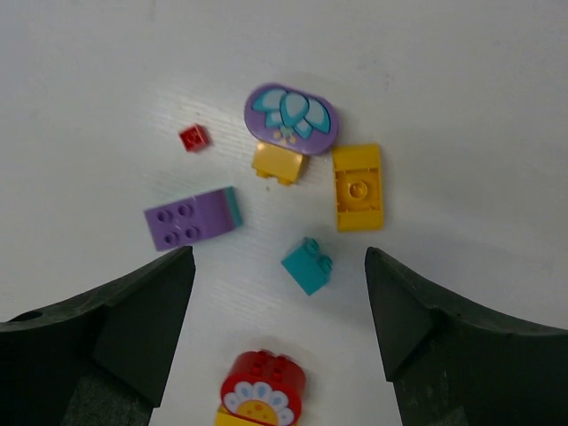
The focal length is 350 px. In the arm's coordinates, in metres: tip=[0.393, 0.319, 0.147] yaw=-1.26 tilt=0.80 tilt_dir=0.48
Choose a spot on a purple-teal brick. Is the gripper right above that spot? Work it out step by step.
Purple-teal brick: at (204, 216)
Where the gripper would land: (311, 222)
Gap right in the picture ≈ -0.068 m
Gap up in the picture ≈ 0.007 m
Picture right, in the arm's axes = (cos(yaw), sin(yaw)) = (cos(-1.26), sin(-1.26)) = (0.306, -0.952)
Picture up, in the arm's axes = (-sin(yaw), cos(yaw)) = (0.952, 0.306)
Move = gap right · picture right + gap up · picture up = -0.068 · (0.306, -0.952) + 0.007 · (0.952, 0.306) = (-0.014, 0.067) m
Goal = tip + move = (0.393, 0.319) + (-0.014, 0.067) = (0.379, 0.386) m
Length of the move = √((-0.014)² + 0.067²) = 0.068 m
Lined up (within 0.02 m)? 0.068 ≥ 0.02, so no
